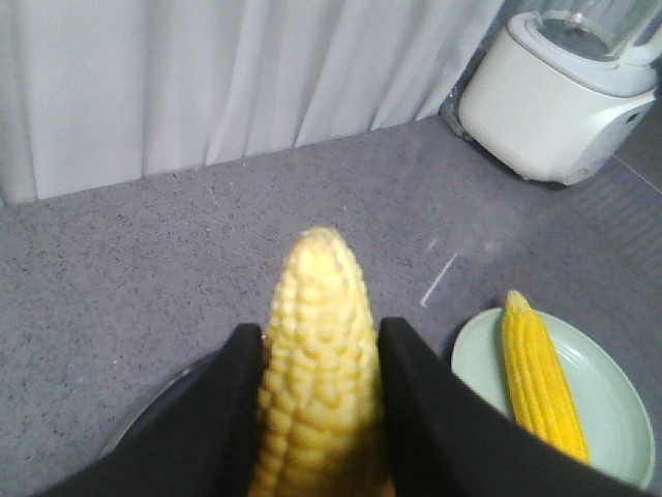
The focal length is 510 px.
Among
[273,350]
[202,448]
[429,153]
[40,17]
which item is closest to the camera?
[202,448]

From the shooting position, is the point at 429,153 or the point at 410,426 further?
the point at 429,153

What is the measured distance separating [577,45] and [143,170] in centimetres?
56.2

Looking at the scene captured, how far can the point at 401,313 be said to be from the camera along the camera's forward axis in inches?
20.88

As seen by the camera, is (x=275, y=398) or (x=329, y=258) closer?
(x=275, y=398)

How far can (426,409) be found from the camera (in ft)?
0.253

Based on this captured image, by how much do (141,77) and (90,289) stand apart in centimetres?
19.5

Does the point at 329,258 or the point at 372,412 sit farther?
the point at 329,258

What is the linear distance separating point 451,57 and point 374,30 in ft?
0.538

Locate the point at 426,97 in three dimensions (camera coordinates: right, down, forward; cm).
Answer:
(16.2, -19.1, 76.4)

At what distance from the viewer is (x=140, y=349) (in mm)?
432

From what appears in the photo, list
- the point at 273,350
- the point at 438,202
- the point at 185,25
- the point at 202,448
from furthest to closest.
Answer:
the point at 438,202
the point at 185,25
the point at 273,350
the point at 202,448

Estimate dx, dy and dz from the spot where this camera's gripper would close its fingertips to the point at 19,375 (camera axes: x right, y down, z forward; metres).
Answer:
(-0.227, 0.084, 0.273)

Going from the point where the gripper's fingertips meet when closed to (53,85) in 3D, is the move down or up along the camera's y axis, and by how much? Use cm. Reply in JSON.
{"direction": "up", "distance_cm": 14.7}

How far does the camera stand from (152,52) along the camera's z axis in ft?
1.544

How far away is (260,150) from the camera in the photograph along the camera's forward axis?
25.46 inches

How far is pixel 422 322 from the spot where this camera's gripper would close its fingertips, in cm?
42.9

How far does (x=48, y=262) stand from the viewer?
0.463 metres

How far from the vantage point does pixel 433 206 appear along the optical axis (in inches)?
26.09

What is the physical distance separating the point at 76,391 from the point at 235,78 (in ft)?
1.057

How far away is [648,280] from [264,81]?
1.807ft

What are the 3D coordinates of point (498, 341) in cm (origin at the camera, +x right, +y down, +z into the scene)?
(18.2, 11.6, 51.9)

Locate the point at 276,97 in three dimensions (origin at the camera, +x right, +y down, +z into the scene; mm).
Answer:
(-49, -152, 610)

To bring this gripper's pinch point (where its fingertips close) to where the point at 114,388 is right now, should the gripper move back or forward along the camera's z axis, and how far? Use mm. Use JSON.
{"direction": "forward", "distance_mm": 285}

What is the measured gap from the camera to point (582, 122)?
64.5cm

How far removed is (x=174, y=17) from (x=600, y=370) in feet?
1.758

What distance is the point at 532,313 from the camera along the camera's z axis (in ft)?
1.653
